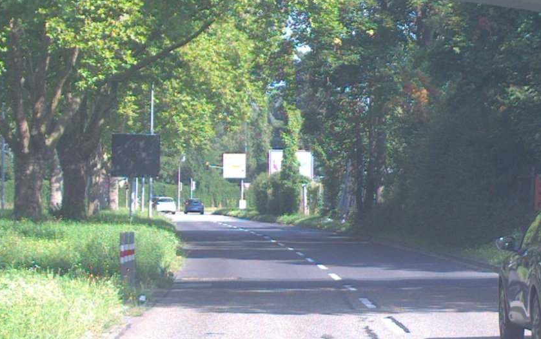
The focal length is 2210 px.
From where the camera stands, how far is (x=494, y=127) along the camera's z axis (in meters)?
57.2

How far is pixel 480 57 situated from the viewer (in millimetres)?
53014

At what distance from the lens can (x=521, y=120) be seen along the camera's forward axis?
54.9 meters

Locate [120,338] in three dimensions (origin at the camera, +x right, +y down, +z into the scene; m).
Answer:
(-1.56, 1.75, 23.09)

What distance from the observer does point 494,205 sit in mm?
56264

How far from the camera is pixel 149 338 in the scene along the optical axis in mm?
24670

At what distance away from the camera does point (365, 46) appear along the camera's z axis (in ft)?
242

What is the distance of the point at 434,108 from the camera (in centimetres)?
6696

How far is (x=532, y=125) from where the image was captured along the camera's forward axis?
5451 centimetres

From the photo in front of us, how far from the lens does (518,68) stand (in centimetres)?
5271

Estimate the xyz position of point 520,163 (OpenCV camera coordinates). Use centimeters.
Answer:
(629, -16, 5531)

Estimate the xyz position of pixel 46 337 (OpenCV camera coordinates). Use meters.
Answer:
(-2.01, 1.49, 19.83)
